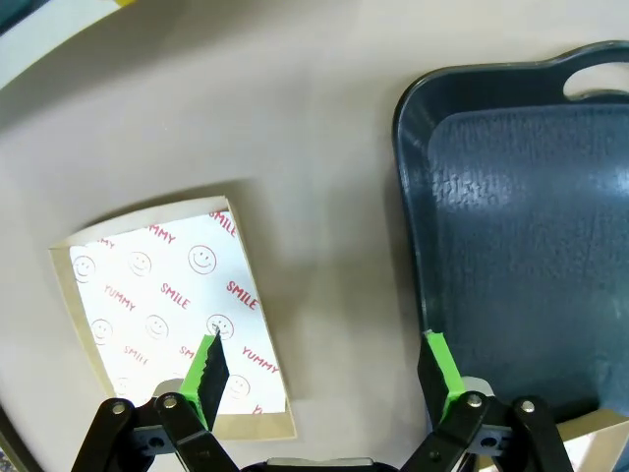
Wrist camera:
Find the depth of the surface at column 180, row 73. In millimeters, please.
Answer: The surface at column 180, row 73 sits about 177 mm away.
How far does the camera sit from the surface at column 593, row 362 in millimeters?
Answer: That's 186 mm.
how far away is the surface at column 376, row 308 from the surface at column 579, row 413
In millimeters, please.
Answer: 190 mm
Camera-to-surface at column 579, row 413 range in millimeters?
Answer: About 196 mm.
From the camera, how far is the surface at column 473, row 328 in millimeters?
Answer: Maybe 188 mm.
distance from camera to the surface at column 186, row 230 in millimeters?
Answer: I'd estimate 198 mm.
Depth to the surface at column 376, row 308, please. In millimeters, please.
Answer: It's 197 mm away.
If I'm looking through this camera, how far away is the surface at column 368, row 233 in millimeters?
Answer: About 187 mm from the camera.
